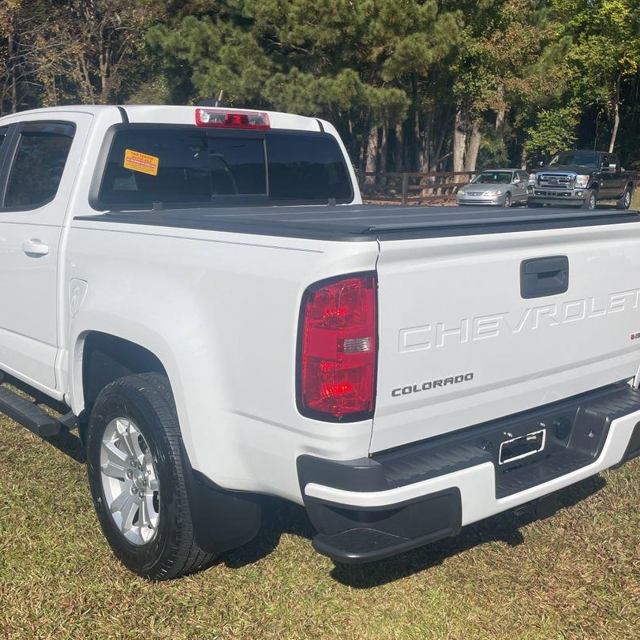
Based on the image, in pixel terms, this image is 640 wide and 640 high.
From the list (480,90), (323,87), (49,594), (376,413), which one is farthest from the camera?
(480,90)

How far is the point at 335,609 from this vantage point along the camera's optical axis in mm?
3332

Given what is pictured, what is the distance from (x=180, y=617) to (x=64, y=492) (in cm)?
138

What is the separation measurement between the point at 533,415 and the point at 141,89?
37238mm

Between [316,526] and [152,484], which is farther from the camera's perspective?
[152,484]

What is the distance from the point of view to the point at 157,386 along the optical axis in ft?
10.8

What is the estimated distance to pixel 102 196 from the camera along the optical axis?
3.93 meters

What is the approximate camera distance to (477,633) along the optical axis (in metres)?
3.17

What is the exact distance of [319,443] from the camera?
2.64 metres

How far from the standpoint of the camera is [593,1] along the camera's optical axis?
41.2 m

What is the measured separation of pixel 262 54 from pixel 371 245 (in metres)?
24.5

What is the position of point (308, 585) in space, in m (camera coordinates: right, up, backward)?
(-0.05, -1.15, -3.51)

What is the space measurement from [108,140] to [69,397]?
4.19 feet

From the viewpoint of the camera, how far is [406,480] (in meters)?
2.69

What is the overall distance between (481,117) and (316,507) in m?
33.8

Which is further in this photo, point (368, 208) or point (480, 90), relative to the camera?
point (480, 90)

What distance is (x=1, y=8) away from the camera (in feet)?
84.4

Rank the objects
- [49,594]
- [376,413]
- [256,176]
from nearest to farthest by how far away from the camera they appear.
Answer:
[376,413], [49,594], [256,176]

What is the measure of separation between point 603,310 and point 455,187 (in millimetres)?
26713

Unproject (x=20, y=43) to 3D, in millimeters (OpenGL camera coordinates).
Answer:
(-10498, 9667, -28179)

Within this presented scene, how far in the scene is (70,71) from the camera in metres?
29.3

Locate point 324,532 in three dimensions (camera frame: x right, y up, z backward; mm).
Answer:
(16, -707, -2687)

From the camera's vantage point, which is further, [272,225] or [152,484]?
[152,484]
